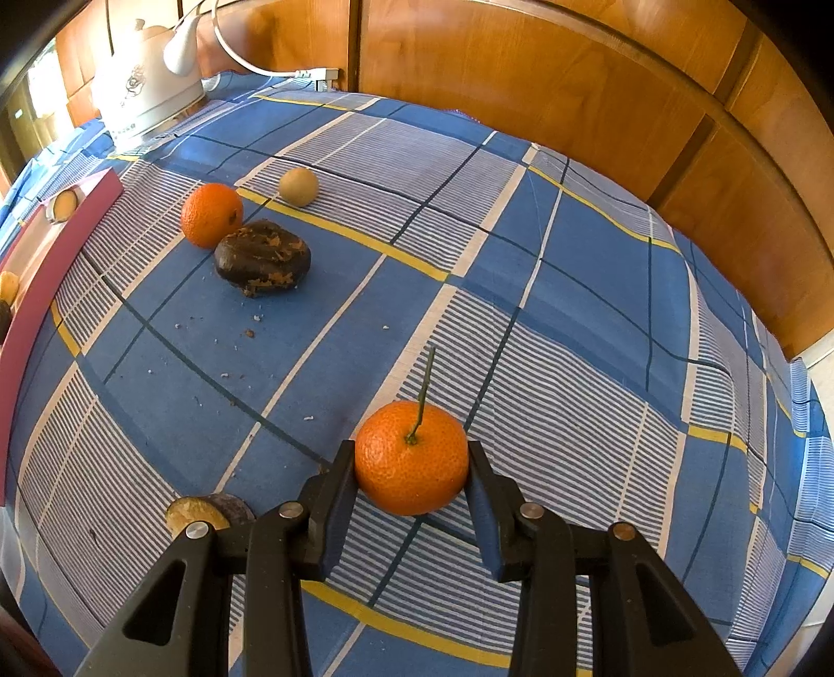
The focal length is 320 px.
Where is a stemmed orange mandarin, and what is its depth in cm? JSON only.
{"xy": [412, 456], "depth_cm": 9.3}
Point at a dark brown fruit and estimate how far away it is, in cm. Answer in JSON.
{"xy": [262, 258], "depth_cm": 12.5}
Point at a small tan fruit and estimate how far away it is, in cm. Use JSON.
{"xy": [298, 186], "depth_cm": 16.4}
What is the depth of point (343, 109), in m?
0.242
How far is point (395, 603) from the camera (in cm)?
9.9
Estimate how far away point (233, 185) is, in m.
0.182
